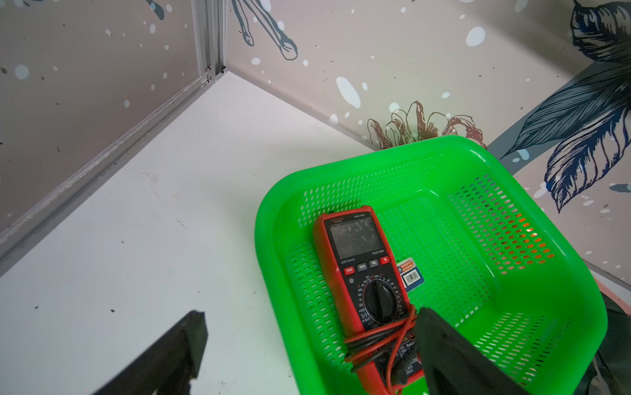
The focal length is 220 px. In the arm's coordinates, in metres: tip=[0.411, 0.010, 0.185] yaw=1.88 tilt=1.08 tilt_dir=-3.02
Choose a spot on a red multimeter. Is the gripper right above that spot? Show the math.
Red multimeter: pixel (359, 267)
Where the gripper would land: (258, 335)
Gap right in the picture ≈ 0.093 m
Gap up in the picture ≈ 0.058 m
Picture right, in the arm's axes = (cos(yaw), sin(yaw)) = (cos(1.88), sin(1.88)) = (-0.304, 0.953)
Picture up, in the arm's axes = (-sin(yaw), cos(yaw)) = (-0.953, -0.304)
Move = gap right × picture right + gap up × picture up = 0.093 × (-0.304, 0.953) + 0.058 × (-0.953, -0.304) = (-0.084, 0.071) m
Goal = tip + move = (0.411, 0.010) + (-0.084, 0.071) = (0.327, 0.081) m
Distance to move = √((-0.084)² + 0.071²) = 0.110 m
Lined up (within 0.02 m)? 0.110 ≥ 0.02, so no
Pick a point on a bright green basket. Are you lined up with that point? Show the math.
Bright green basket: pixel (460, 239)
Where the gripper would land: (258, 335)
Gap right in the picture ≈ 0.312 m
Gap up in the picture ≈ 0.130 m
Picture right, in the arm's axes = (cos(yaw), sin(yaw)) = (cos(1.88), sin(1.88)) = (-0.304, 0.953)
Picture up, in the arm's axes = (-sin(yaw), cos(yaw)) = (-0.953, -0.304)
Move = gap right × picture right + gap up × picture up = 0.312 × (-0.304, 0.953) + 0.130 × (-0.953, -0.304) = (-0.219, 0.258) m
Goal = tip + move = (0.411, 0.010) + (-0.219, 0.258) = (0.192, 0.268) m
Distance to move = √((-0.219)² + 0.258²) = 0.338 m
Lined up (within 0.02 m)? 0.338 ≥ 0.02, so no
